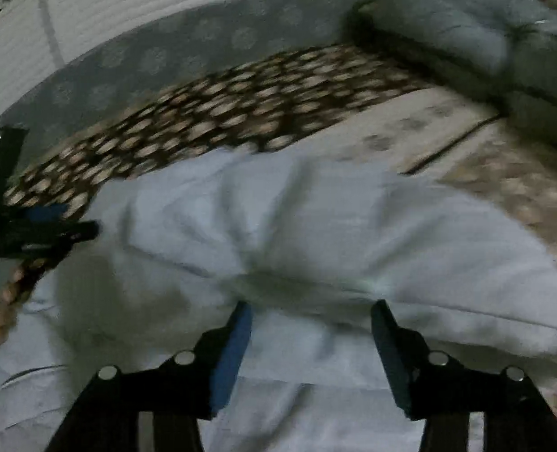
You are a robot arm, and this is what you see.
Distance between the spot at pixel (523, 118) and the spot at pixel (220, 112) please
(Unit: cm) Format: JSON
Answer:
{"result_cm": 73.4}
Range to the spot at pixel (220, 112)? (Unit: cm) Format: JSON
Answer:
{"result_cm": 58.3}
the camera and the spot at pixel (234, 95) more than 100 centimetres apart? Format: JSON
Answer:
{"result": false}
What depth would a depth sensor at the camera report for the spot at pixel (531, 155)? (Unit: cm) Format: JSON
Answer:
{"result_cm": 38.5}
